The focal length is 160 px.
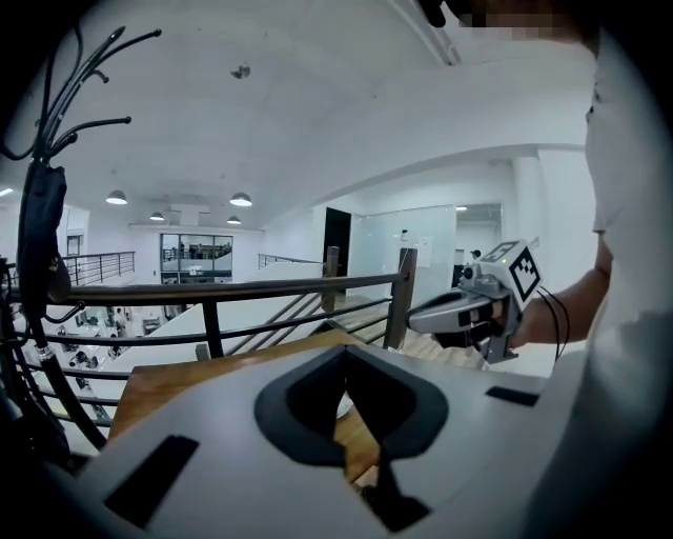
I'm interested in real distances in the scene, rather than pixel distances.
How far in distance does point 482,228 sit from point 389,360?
547.2 centimetres

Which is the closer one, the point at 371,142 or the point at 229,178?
the point at 371,142

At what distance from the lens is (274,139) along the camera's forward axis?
259.5 cm

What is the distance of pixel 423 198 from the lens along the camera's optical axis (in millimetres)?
3317

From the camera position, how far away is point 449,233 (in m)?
2.881

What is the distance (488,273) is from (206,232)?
293.02 inches

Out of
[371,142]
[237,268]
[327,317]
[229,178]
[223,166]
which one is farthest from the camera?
[237,268]

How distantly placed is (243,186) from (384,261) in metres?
4.659

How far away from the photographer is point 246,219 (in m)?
5.282

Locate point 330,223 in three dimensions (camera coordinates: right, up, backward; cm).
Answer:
(-26.0, 121.9, -405.6)

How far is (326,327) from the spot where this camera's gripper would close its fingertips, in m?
2.737

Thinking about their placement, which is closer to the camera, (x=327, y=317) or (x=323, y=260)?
(x=327, y=317)

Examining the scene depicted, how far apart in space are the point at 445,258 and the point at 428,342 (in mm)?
1789

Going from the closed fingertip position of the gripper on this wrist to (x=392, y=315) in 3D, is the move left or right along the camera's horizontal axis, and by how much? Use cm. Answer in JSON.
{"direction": "right", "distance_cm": 51.0}

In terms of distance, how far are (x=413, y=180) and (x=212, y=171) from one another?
16.697ft

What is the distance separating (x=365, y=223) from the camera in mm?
4628

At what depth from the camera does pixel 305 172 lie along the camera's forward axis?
3.114m

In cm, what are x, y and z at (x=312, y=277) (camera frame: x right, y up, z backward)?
(-47.4, -12.3, -267.3)

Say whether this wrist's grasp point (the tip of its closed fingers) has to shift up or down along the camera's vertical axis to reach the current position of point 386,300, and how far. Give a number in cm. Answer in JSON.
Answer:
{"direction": "down", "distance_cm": 22.3}

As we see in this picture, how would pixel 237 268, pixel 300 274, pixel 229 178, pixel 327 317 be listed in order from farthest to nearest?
pixel 237 268 → pixel 229 178 → pixel 300 274 → pixel 327 317

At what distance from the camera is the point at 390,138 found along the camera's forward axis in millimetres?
1580

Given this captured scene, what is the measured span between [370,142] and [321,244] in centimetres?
241.9

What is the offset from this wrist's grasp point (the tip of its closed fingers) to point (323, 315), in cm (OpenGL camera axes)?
(-11.5, -22.7, -85.0)

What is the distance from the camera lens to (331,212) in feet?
13.089

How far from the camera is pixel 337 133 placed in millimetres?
2312

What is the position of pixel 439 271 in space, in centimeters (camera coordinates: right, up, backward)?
(206.7, -1.9, -303.2)

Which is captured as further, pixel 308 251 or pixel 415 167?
pixel 308 251
